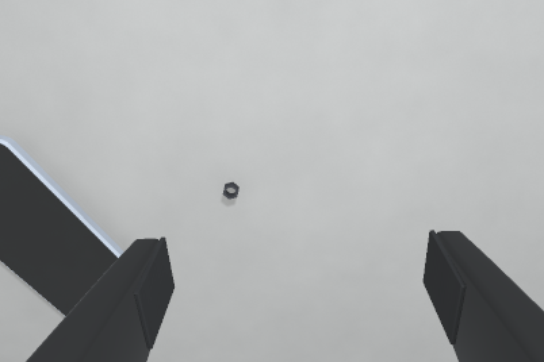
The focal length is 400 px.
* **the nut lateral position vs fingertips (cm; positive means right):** -4.0
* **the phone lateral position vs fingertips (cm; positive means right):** -17.6
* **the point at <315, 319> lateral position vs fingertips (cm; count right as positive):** 2.1
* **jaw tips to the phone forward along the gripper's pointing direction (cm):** 13.6
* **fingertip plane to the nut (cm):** 14.6
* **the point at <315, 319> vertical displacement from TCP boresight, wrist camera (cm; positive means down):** 18.2
